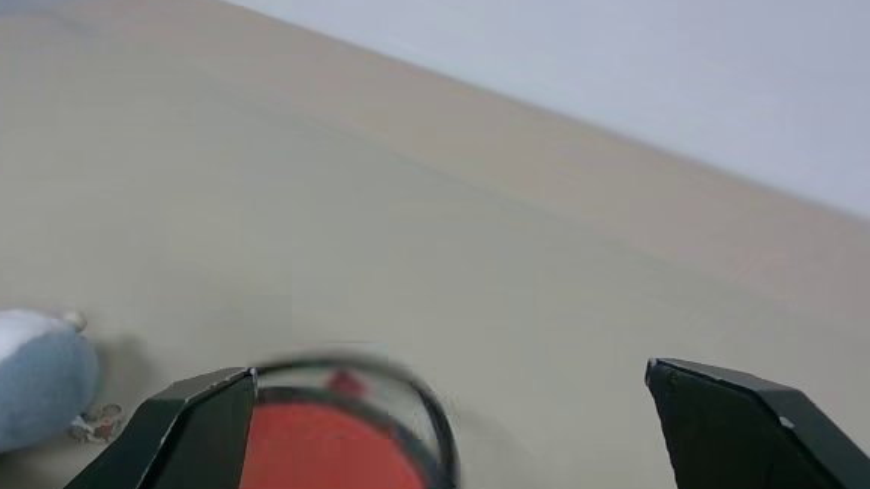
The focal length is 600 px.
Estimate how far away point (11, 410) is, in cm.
23.4
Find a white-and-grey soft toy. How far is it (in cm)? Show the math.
Position in the image: (2, 382)
Endpoints: (3, 312), (3, 452)
Span in pixels = 452 - 312 = 140 px
Real span ≈ 5.8 cm
Depth = focal length · real span / span in pixels = 600 · 5.8 / 140 = 24.9 cm
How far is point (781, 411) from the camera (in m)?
0.072
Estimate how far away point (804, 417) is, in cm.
7.2
